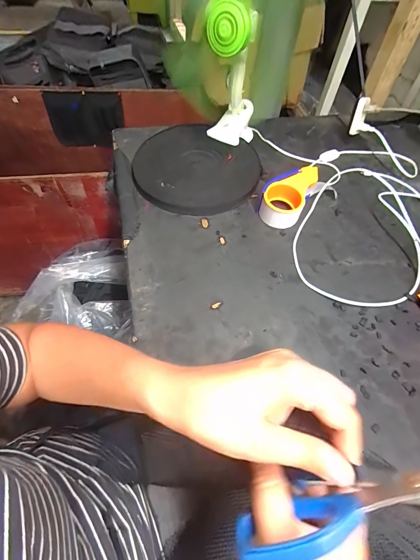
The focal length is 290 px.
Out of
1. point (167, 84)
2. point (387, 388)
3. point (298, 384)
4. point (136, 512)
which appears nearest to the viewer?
point (298, 384)

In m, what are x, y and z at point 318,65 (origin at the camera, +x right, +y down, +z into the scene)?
(0.550, -1.089, 1.454)

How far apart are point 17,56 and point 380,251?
1731 mm

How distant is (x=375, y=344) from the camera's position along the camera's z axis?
44.7cm

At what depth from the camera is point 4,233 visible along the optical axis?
3.300 ft

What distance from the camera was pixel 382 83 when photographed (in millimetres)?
947

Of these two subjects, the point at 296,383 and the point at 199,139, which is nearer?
the point at 296,383

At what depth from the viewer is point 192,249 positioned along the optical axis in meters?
0.54

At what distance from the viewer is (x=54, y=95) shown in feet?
3.93

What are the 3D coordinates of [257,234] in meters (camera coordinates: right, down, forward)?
(0.094, -0.090, 0.571)

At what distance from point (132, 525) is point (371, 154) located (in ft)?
2.86

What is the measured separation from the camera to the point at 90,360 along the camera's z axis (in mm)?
249

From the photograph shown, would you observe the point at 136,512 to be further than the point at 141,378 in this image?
Yes

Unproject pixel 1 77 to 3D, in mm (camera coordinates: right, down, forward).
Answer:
(-875, -848, 1201)

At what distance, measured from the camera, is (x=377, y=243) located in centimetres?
57.3

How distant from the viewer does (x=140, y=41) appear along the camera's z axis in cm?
132.9

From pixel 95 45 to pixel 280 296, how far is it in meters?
1.48

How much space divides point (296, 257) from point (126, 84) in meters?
1.22

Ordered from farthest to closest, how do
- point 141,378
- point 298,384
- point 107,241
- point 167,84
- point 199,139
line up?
point 167,84 > point 107,241 > point 199,139 > point 141,378 > point 298,384

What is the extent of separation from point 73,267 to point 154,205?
1.381ft

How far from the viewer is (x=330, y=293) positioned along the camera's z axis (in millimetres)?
495

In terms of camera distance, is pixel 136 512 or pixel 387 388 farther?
pixel 387 388

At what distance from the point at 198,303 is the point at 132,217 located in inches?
9.33
